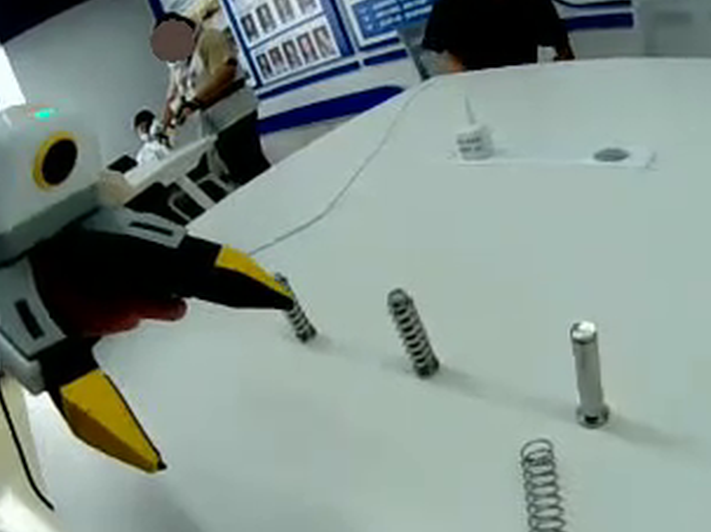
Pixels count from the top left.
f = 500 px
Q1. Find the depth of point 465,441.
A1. 0.237 m

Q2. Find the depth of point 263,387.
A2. 0.350 m

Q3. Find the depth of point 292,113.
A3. 3.750 m

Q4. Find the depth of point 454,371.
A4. 0.286 m

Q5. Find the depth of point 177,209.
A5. 2.304 m

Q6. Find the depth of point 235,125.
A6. 2.536 m

